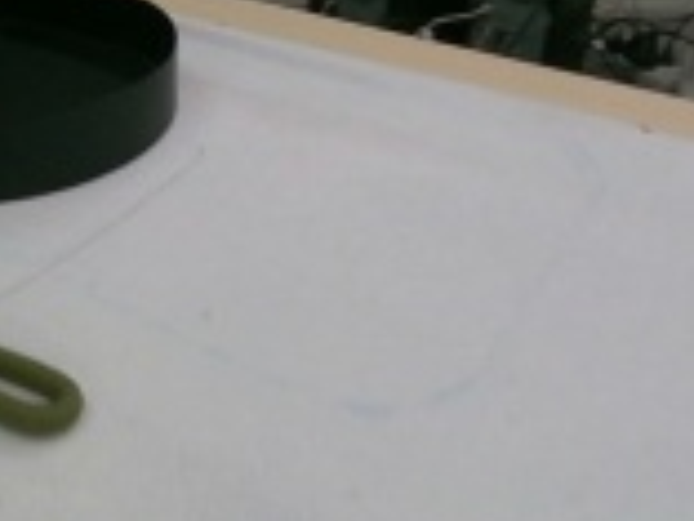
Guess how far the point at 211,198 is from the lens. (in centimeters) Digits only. 33.8
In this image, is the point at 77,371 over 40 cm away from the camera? No.
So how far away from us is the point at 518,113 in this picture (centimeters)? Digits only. 40.5
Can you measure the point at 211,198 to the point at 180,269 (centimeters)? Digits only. 4.4
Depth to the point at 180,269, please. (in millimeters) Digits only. 302
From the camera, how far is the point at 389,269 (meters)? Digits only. 0.309
